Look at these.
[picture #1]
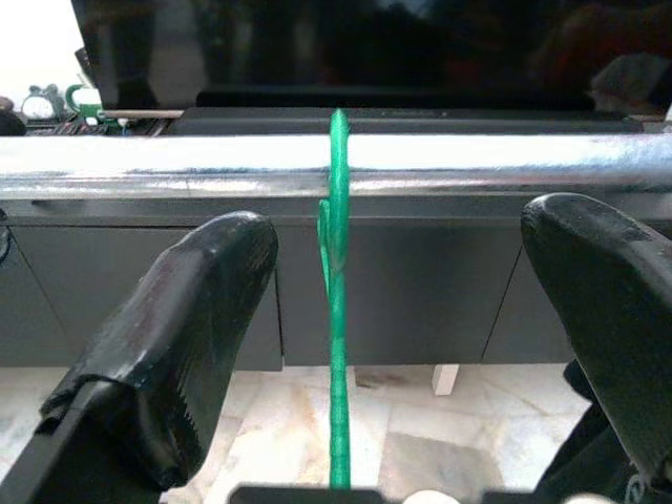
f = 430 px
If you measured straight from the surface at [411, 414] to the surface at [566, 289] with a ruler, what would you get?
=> 98.5 cm.
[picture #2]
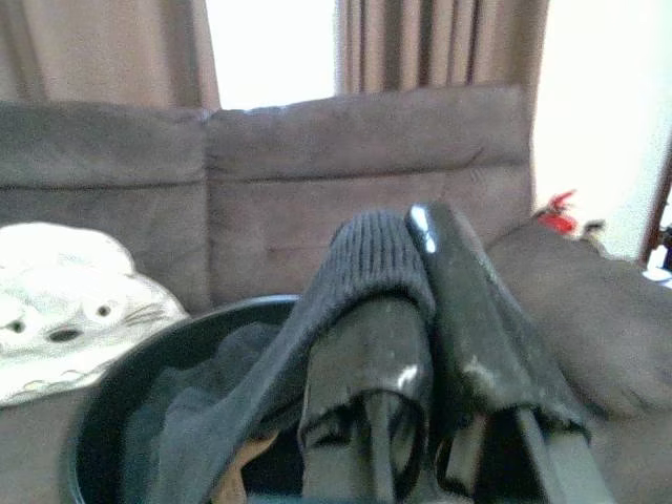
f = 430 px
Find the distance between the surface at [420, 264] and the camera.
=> 7.1 cm.
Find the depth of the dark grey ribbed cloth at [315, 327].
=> 6.5 cm.
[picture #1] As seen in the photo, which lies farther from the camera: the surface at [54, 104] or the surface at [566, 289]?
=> The surface at [54, 104].
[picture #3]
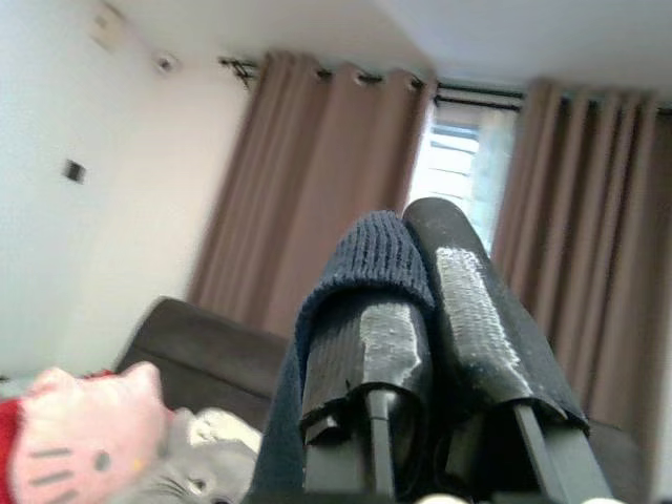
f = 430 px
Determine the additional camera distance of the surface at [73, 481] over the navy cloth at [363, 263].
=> 77.7 cm.
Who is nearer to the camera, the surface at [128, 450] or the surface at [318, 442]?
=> The surface at [318, 442].
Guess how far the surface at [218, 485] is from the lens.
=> 88.8 cm.
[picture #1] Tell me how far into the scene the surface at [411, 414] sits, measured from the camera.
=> 98.6 cm.
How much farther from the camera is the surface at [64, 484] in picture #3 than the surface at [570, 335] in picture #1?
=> 74.6 cm.
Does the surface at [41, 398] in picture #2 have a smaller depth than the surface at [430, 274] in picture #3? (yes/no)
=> No.
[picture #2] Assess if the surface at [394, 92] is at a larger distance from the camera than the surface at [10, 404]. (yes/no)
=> Yes.
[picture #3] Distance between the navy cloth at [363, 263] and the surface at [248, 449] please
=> 102.2 cm.
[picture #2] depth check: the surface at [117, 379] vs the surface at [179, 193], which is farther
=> The surface at [179, 193].
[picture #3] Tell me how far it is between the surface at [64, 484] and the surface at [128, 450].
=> 12.6 cm.
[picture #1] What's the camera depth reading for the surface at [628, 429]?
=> 7.1 cm.
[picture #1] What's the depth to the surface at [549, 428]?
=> 95.6 cm.
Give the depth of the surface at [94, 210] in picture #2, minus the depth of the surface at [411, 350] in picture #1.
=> 15.2 cm.
